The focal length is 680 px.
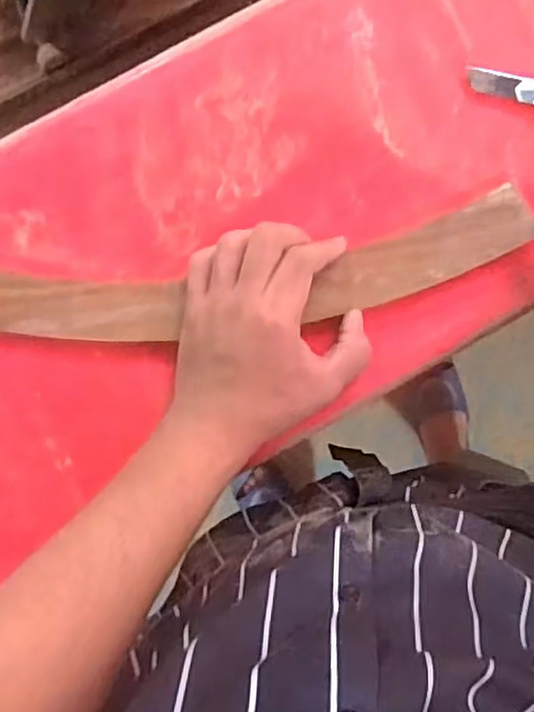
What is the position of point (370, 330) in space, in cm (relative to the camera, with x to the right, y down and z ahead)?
(7.6, -1.9, 48.1)

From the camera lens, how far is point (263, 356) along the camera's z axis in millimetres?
433

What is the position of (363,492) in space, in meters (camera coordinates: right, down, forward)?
(0.076, 0.103, 0.521)

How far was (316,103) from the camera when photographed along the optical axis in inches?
19.43

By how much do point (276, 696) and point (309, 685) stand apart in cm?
1.5

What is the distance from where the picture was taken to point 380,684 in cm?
30.1

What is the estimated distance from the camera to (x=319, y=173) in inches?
19.41

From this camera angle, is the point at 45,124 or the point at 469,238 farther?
the point at 45,124

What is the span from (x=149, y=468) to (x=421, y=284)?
0.22 metres

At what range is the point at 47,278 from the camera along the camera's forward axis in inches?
19.58

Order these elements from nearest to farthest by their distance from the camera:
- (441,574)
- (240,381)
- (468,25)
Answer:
1. (441,574)
2. (240,381)
3. (468,25)

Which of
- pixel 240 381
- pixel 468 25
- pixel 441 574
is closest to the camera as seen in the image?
pixel 441 574

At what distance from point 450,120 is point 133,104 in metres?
0.24

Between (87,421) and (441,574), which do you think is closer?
(441,574)

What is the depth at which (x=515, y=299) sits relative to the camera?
48.1 cm

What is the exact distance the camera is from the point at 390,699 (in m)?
0.30

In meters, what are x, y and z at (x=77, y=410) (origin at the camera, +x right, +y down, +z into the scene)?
(-0.136, 0.038, 0.518)

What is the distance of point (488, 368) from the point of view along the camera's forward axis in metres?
1.40

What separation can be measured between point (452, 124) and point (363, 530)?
300 millimetres

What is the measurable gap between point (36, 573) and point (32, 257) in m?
0.24

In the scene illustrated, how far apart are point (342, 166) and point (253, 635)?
0.32 meters

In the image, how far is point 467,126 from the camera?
1.589 ft

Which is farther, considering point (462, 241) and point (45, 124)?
point (45, 124)
